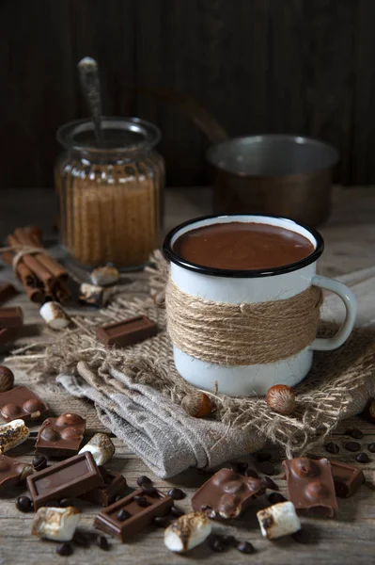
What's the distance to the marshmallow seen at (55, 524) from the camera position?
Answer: Somewhere near 23.0 inches.
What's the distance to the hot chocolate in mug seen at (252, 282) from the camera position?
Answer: Somewhere near 25.4 inches.
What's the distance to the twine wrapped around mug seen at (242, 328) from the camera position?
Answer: Somewhere near 25.7 inches.
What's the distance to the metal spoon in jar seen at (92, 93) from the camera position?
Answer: Somewhere near 33.3 inches.
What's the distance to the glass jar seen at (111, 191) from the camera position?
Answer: Somewhere near 32.8 inches.
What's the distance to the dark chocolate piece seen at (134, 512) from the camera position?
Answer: Somewhere near 23.5 inches.
